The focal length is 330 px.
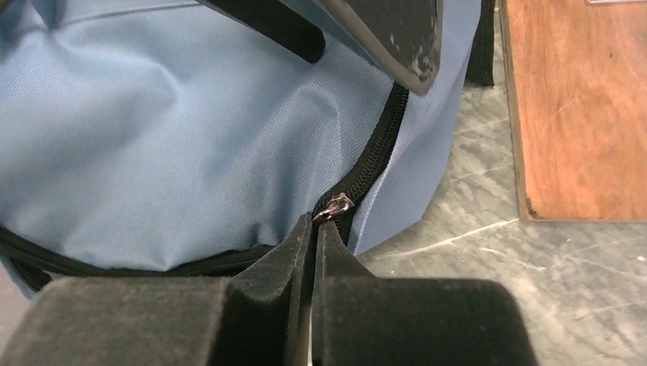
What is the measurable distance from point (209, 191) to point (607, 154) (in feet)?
0.89

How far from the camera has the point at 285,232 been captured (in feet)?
0.60

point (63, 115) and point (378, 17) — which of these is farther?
point (63, 115)

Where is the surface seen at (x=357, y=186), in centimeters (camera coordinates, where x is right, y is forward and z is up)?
(1.2, 14.8, -0.2)

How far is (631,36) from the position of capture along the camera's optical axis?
0.25m

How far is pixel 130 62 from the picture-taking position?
0.690 feet

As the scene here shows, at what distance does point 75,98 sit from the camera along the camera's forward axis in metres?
0.20

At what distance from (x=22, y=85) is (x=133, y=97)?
0.07m

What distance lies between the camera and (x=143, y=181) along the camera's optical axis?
0.20 m

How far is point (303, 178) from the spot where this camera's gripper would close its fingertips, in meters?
0.04

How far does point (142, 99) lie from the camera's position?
8.07 inches

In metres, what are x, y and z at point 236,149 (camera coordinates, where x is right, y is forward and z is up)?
(-0.052, 0.187, 0.018)

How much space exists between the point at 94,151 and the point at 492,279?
0.28 meters

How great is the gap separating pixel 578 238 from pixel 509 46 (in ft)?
0.50

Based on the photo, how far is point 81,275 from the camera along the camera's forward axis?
184mm

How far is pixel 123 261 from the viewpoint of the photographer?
18.6cm

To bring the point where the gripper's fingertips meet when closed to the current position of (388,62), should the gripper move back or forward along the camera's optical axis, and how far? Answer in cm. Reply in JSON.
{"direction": "back", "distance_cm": 4.6}

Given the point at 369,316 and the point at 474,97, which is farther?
the point at 474,97

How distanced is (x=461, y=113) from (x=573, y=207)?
0.334 ft

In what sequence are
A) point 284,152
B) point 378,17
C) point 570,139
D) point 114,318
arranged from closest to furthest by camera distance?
point 114,318 → point 378,17 → point 284,152 → point 570,139

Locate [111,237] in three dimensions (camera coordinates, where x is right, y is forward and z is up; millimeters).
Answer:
(-127, 191, -33)

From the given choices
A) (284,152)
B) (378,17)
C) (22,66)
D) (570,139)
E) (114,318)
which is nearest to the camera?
(114,318)

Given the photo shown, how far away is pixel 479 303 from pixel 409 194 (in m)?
0.18

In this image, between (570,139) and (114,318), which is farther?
(570,139)

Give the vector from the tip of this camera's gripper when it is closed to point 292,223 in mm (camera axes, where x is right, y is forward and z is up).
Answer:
(-15, 33, -5)

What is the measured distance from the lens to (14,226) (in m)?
0.19

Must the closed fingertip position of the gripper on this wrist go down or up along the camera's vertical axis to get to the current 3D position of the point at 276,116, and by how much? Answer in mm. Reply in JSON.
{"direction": "up", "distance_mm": 55}
